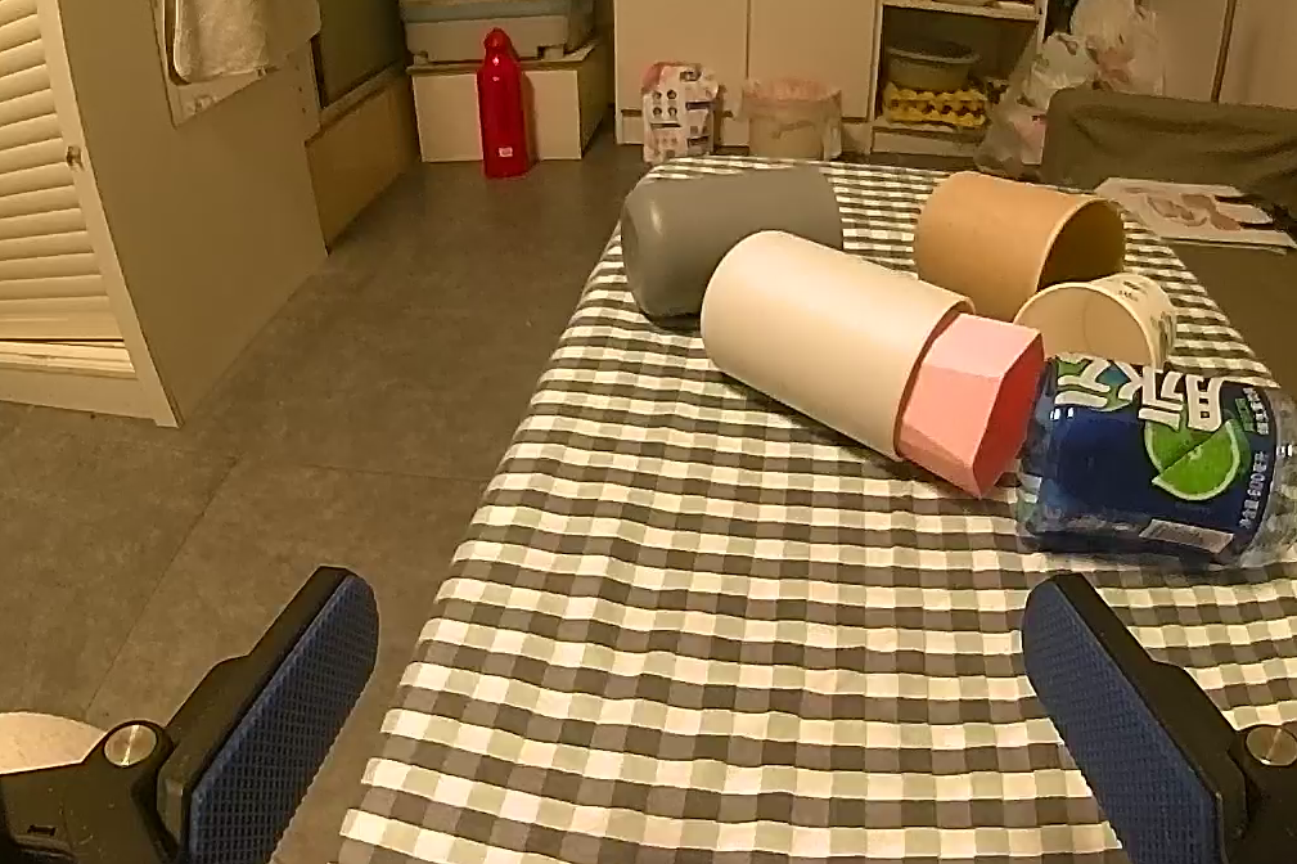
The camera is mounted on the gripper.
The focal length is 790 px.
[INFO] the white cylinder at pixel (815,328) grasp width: 6.5 cm.
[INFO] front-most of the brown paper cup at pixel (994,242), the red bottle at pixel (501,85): The brown paper cup.
